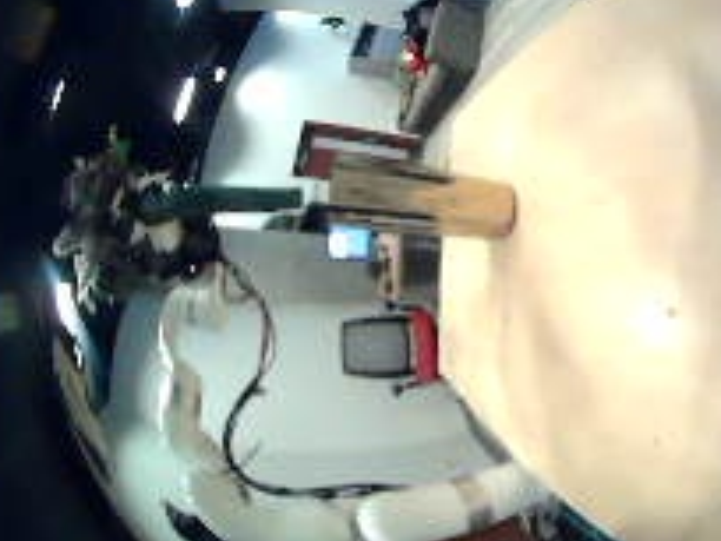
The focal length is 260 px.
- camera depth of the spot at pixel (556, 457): 0.255 meters.
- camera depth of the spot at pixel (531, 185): 0.321 meters.
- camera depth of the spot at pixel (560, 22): 0.233 meters.
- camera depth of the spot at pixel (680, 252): 0.101 meters.
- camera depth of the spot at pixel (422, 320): 1.755 meters.
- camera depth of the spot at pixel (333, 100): 3.945 meters.
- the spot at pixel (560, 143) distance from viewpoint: 0.254 meters.
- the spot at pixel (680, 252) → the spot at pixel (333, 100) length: 4.682 meters.
